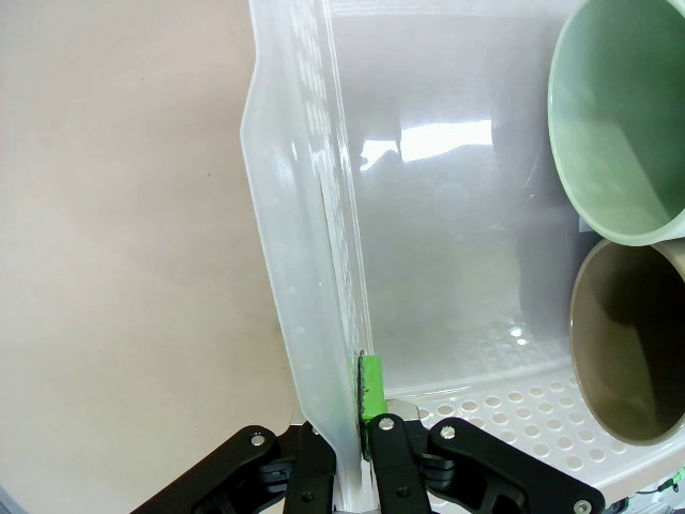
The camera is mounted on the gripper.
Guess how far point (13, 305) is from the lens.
~17.9 centimetres
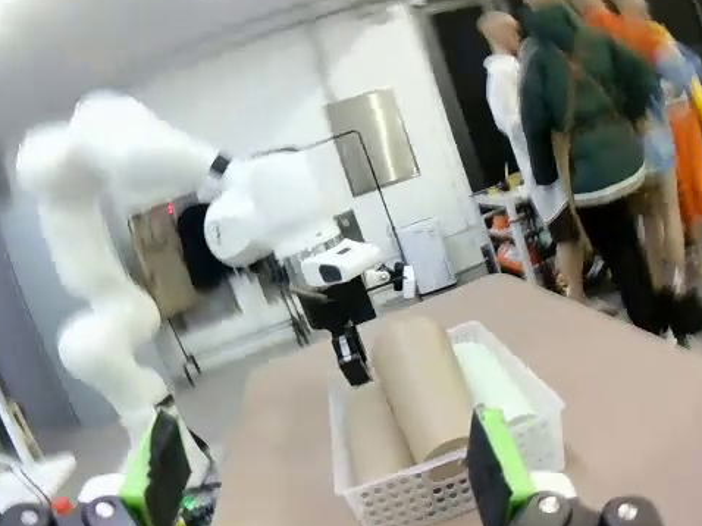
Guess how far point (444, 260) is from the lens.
~404.9 centimetres
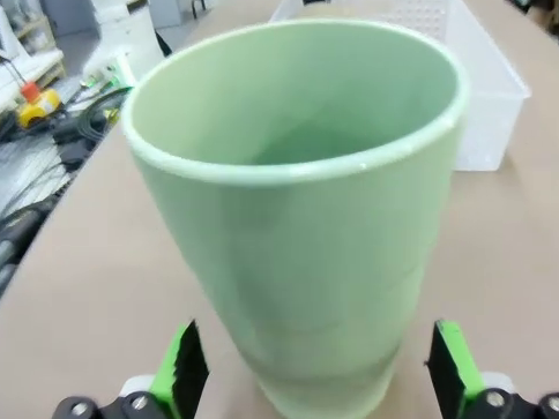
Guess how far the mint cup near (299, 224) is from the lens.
~7.8 centimetres
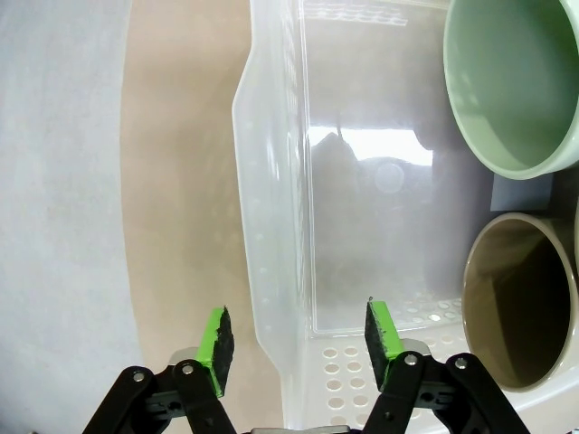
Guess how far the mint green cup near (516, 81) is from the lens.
~11.3 centimetres
